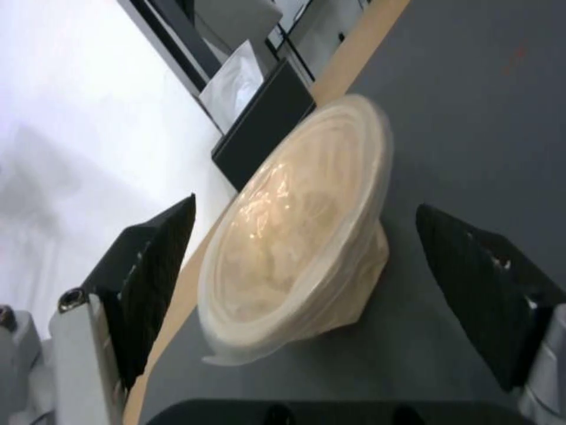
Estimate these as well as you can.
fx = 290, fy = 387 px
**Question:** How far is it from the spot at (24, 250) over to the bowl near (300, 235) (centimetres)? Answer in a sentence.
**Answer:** The real-world distance between the spot at (24, 250) and the bowl near (300, 235) is approximately 67.2 cm.

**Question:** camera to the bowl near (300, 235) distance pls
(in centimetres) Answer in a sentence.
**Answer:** The depth of the bowl near (300, 235) is 23.4 cm.

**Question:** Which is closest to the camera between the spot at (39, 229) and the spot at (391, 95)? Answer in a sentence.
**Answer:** Looking at the spot at (39, 229) and the spot at (391, 95), what sits nearer the lens is the spot at (391, 95).

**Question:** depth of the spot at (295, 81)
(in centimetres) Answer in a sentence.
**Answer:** The z-distance from the camera to the spot at (295, 81) is 52.4 cm.

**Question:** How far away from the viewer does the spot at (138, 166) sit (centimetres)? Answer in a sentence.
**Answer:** Looking through the camera, the spot at (138, 166) is about 62.7 cm away.

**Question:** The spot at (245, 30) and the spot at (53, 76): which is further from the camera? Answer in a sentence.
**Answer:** Measured from the camera, the farther of the spot at (245, 30) and the spot at (53, 76) is the spot at (245, 30).

